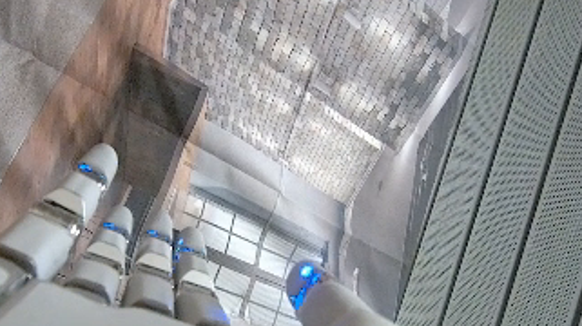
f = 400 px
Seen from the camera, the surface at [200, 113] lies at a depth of 23.7 inches.
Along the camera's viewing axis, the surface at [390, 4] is 32.5 inches out.
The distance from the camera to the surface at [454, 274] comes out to 61.8 inches.
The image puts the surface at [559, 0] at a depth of 66.1 inches.
